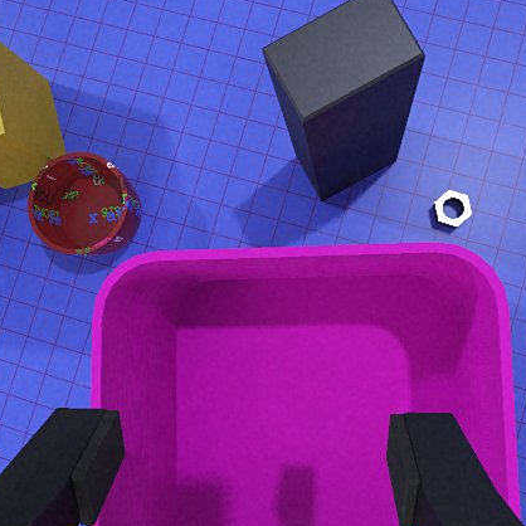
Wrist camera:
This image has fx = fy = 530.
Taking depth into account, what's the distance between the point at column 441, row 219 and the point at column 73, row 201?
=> 0.150 meters
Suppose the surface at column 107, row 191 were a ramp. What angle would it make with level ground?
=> 0 deg
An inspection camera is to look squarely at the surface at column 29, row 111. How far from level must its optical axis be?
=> 0 deg
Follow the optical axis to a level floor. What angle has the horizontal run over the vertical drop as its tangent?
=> 11 deg
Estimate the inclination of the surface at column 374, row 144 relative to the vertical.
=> 0 deg
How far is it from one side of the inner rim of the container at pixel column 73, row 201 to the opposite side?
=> 0.036 meters
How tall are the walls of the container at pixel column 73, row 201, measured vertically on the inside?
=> 0.017 meters
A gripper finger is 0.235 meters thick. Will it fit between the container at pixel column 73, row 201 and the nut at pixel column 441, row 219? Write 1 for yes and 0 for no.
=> 0
